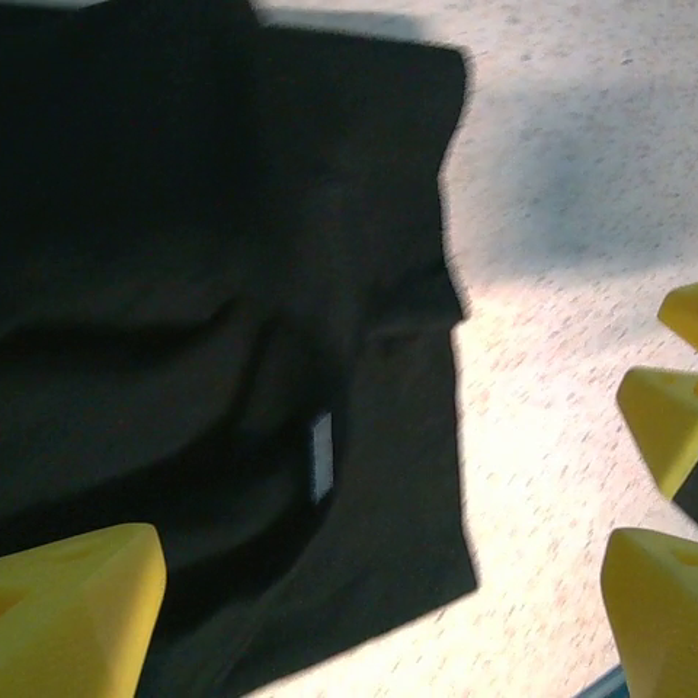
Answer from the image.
> The small white tag's position minus the fingertip position, in camera axes x right, y down, z forward, units of cm: what is it?
(-2.1, 0.7, 12.0)
